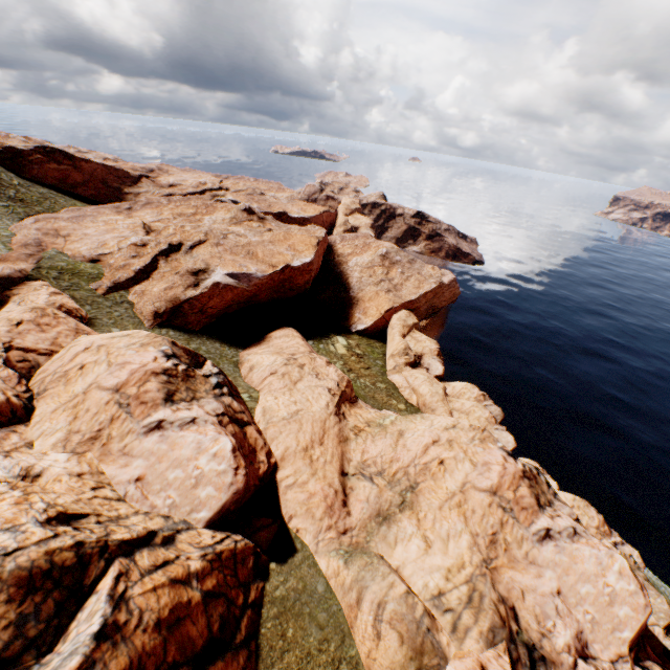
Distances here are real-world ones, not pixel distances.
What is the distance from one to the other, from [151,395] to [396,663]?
19160mm

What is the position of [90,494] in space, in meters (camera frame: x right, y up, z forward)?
(-11.93, -7.79, 16.34)

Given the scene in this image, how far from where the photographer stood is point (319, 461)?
2412cm

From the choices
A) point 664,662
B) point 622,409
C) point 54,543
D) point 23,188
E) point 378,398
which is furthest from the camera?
point 23,188

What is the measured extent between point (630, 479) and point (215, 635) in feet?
142

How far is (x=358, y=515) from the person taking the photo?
74.0 ft

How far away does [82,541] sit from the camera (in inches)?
486

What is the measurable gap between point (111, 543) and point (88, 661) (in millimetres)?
3793

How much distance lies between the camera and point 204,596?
13984 millimetres

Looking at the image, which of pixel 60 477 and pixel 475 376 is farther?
pixel 475 376

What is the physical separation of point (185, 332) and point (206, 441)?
19519mm

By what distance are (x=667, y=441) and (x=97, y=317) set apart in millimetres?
66900

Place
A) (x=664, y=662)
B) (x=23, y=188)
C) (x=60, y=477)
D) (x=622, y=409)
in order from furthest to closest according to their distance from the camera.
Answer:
(x=23, y=188), (x=622, y=409), (x=664, y=662), (x=60, y=477)

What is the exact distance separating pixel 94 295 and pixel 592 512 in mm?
50238

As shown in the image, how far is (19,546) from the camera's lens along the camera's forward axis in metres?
11.2

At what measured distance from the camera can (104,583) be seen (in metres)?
11.7

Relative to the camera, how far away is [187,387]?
22.2 metres

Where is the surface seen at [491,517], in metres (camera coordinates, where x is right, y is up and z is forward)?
(10.32, -12.05, 22.09)

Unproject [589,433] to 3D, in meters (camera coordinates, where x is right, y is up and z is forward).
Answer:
(31.34, -12.16, 41.19)

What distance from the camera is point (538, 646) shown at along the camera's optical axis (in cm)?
1798

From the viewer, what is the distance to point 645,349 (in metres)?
61.1

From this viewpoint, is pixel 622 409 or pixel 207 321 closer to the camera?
pixel 207 321

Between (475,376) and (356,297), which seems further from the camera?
(356,297)
